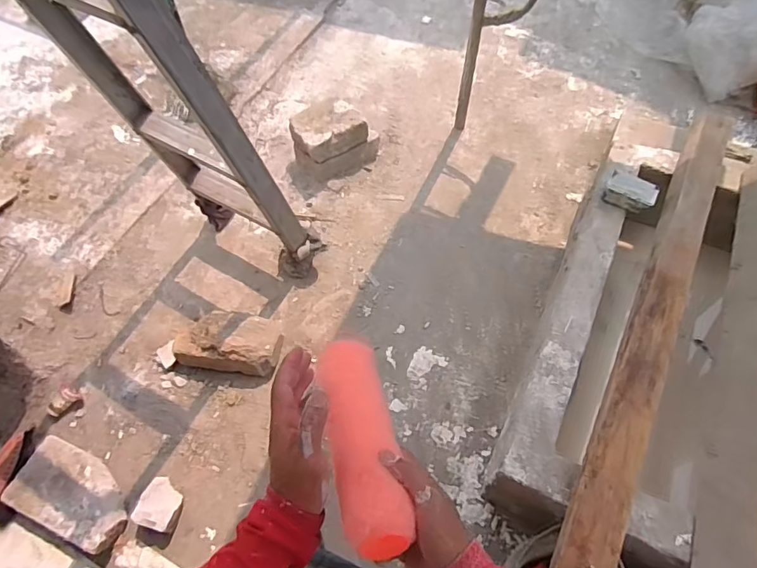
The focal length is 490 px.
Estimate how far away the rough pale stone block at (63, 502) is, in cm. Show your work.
Edge pixels: (19, 469), (123, 532)
Real span: about 33.2 cm
Span in the image = sqrt((123 - 19)^2 + (532 - 469)^2) = 122 px
Distance from the camera = focal length * real span / span in the image = 490 * 33.2 / 122 = 133.3 cm
